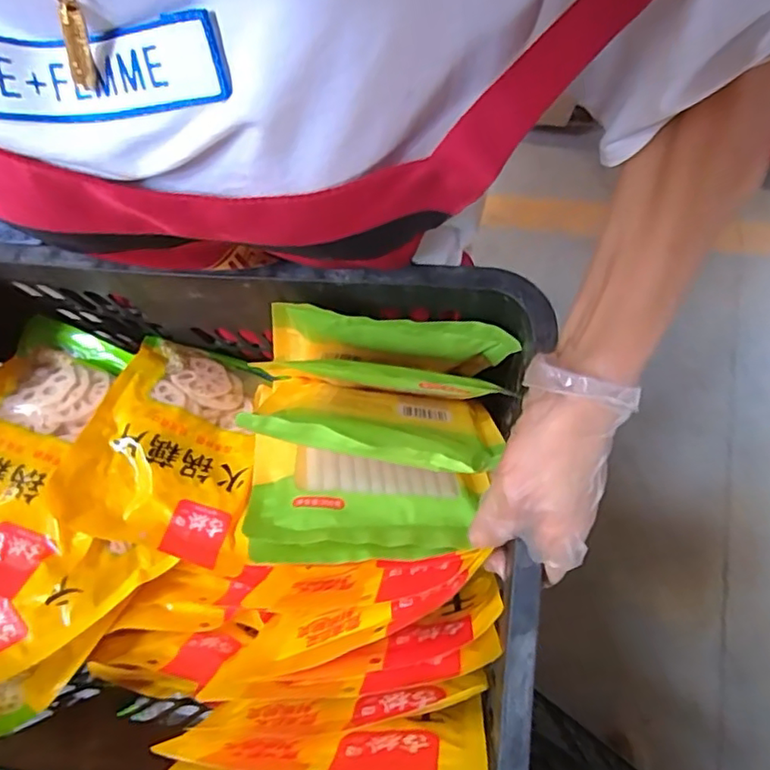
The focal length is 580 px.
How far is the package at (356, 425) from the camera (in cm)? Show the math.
Opposite edges: (241, 414), (503, 450)
Actual size: about 18.3 cm
Apparent size = sqrt((503 - 241)^2 + (450 - 414)^2) = 264 px
Distance = focal length * actual size / apparent size = 580 * 18.3 / 264 = 40.2 cm
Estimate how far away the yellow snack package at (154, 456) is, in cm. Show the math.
Opposite edges: (155, 337), (155, 549)
Actual size: about 17.1 cm
Apparent size = 549 - 337 = 212 px
Distance = focal length * actual size / apparent size = 580 * 17.1 / 212 = 46.8 cm
